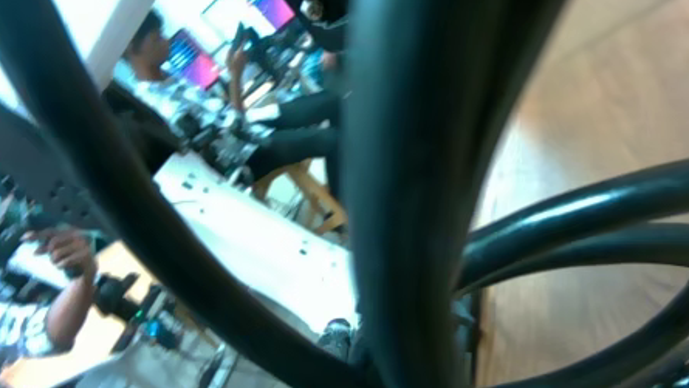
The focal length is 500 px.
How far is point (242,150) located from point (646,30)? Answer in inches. 62.7 inches
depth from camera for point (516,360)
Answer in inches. 19.3 inches
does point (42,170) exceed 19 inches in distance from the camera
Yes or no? No
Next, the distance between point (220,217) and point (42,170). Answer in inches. 4.7 inches
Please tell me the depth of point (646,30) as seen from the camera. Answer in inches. 28.2 inches
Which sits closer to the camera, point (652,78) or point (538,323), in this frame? Point (538,323)
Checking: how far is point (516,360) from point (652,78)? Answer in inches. 16.9 inches
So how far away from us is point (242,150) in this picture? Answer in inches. 80.8 inches
